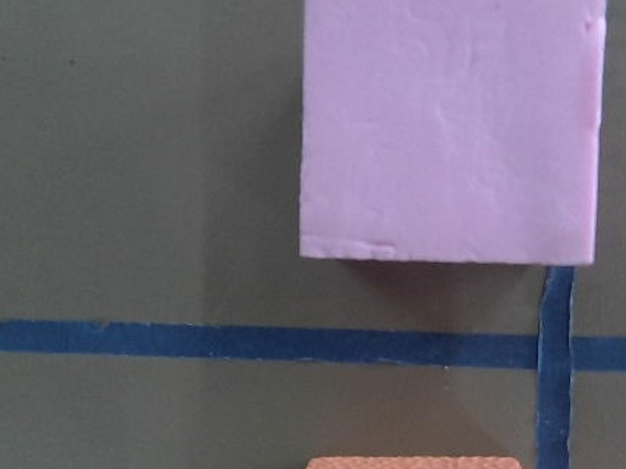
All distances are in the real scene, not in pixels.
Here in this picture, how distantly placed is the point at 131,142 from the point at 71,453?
9.4cm

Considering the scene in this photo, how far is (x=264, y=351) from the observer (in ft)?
0.654

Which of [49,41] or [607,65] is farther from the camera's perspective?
[49,41]

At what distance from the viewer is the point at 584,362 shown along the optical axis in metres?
0.188

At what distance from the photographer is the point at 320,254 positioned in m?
0.140

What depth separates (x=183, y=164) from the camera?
0.204 m

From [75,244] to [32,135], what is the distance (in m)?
0.035

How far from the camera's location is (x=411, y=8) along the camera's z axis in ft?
0.453

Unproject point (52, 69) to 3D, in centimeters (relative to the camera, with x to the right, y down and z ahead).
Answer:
(-7.7, -4.9, 21.0)

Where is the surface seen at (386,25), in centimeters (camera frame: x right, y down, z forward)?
(1.5, -4.2, 13.9)

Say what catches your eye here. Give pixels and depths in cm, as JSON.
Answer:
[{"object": "pink block", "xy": [450, 109], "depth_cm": 13.7}]

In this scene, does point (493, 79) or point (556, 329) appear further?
point (556, 329)

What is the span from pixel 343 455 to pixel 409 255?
0.278 feet

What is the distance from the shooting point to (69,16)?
21.0 centimetres

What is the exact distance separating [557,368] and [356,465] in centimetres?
6.3

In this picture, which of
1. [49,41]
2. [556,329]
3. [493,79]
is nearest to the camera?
[493,79]

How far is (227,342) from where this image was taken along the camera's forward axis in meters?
0.201

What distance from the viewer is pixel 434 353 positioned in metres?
0.193
